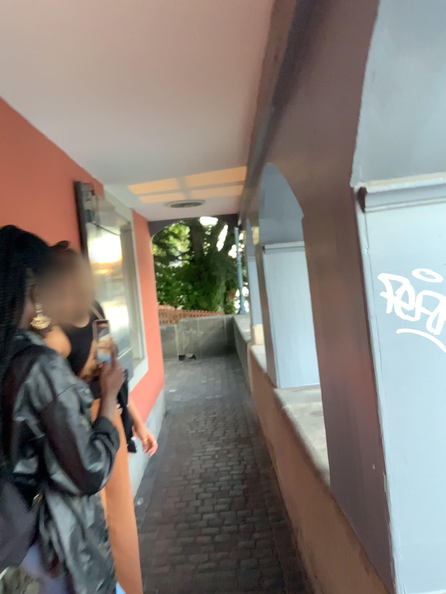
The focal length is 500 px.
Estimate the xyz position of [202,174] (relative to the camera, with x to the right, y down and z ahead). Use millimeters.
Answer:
(-135, -795, 3404)

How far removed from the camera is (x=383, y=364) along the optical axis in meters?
1.09

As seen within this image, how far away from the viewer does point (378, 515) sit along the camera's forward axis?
1126 millimetres

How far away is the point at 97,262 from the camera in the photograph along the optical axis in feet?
13.6

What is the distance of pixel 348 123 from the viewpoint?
40.2 inches

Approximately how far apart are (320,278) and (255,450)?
3.03 m

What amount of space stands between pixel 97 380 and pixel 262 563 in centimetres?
164

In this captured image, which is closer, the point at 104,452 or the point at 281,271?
the point at 104,452

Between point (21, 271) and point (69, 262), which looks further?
point (69, 262)

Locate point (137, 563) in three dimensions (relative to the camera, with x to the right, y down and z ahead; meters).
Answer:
(-0.43, 1.39, 2.54)

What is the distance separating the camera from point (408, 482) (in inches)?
42.9

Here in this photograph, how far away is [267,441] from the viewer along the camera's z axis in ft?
11.8

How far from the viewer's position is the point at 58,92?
1.79m

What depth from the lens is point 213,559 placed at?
2.60m

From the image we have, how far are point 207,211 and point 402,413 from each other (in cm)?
381

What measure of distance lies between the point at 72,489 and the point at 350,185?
0.93 m

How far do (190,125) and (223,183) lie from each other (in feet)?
4.61

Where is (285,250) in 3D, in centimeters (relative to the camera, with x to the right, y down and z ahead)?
(41, -26, 319)

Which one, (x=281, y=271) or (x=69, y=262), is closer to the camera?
(x=69, y=262)

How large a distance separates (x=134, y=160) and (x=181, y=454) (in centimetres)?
251

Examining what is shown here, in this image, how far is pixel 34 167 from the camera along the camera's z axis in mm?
2125

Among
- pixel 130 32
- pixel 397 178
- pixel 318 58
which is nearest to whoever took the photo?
pixel 397 178

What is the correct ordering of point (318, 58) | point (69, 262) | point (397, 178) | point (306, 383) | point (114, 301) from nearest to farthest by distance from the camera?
point (397, 178) → point (318, 58) → point (69, 262) → point (306, 383) → point (114, 301)
